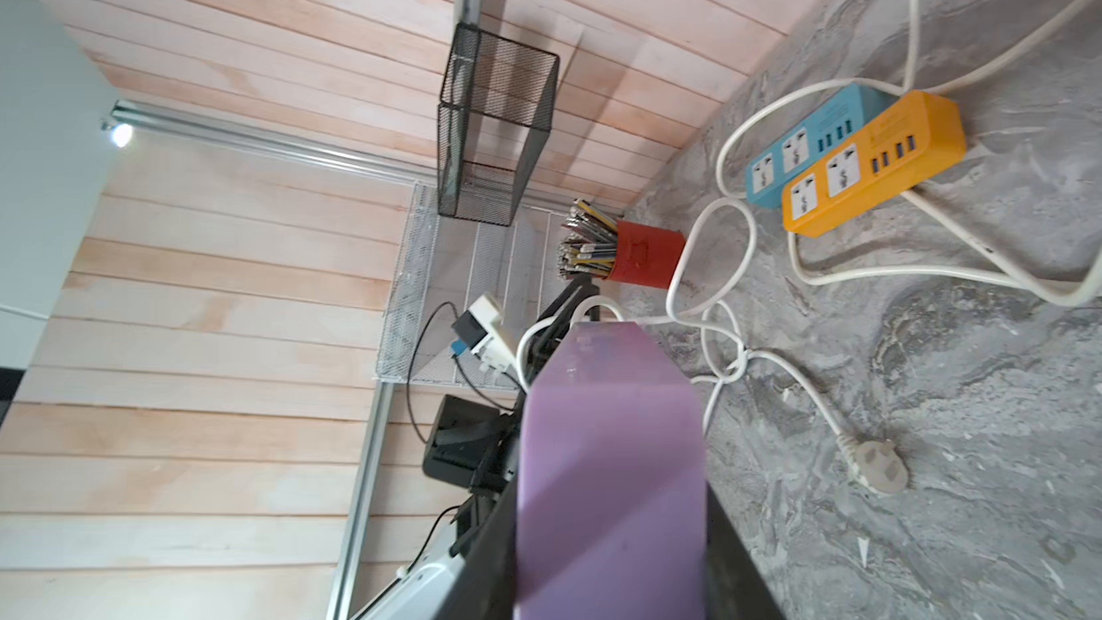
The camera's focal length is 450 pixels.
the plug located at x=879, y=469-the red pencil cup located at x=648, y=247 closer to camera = plug
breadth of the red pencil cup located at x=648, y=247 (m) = 0.095
